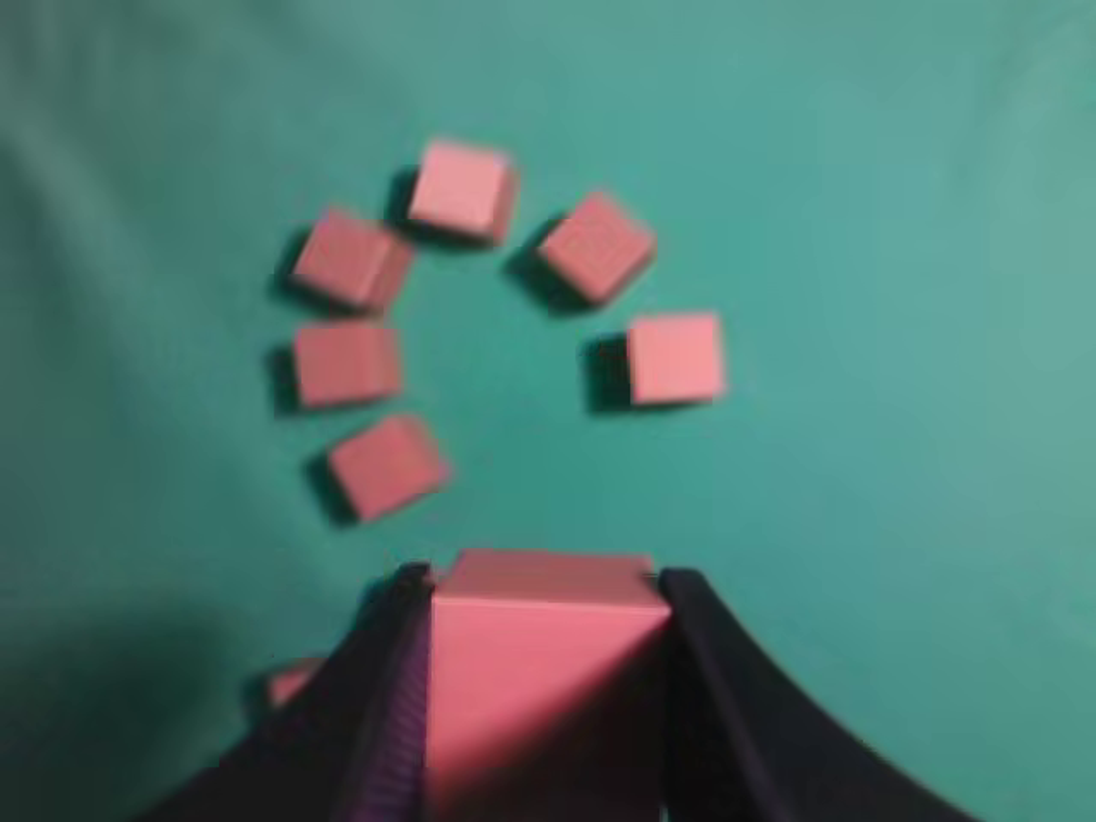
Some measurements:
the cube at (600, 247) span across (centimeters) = 3
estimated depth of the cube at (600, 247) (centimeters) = 31
